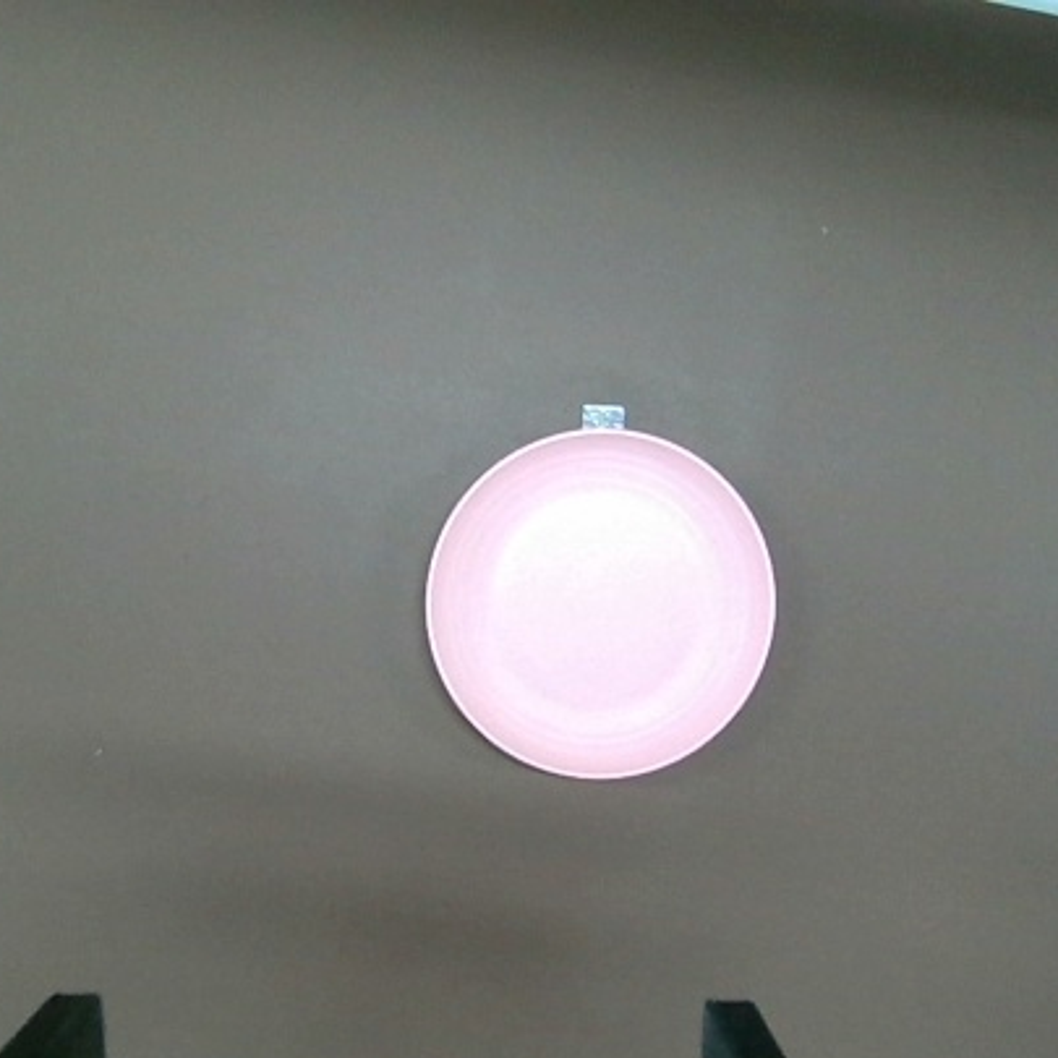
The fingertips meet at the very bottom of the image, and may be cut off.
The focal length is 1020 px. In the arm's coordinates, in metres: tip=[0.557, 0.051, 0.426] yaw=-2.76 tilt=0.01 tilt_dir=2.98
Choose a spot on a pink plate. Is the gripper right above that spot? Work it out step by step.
Pink plate: at (602, 607)
Spot straight below the gripper: (445, 677)
Offset right in the image ~ 0.093 m
Offset up in the image ~ 0.037 m
Image right, in the arm's axes = (cos(yaw), sin(yaw)) = (cos(-2.76), sin(-2.76)) = (-0.928, -0.372)
Image up, in the arm's axes = (-sin(yaw), cos(yaw)) = (0.372, -0.928)
Move = offset right * image right + offset up * image up = 0.093 * (-0.928, -0.372) + 0.037 * (0.372, -0.928) = (-0.073, -0.069) m
New position = tip + move = (0.557, 0.051) + (-0.073, -0.069) = (0.484, -0.018) m
Length of the move = sqrt((-0.073)**2 + (-0.069)**2) = 0.100 m
Lined up (within 0.02 m)? 0.100 >= 0.02, so no
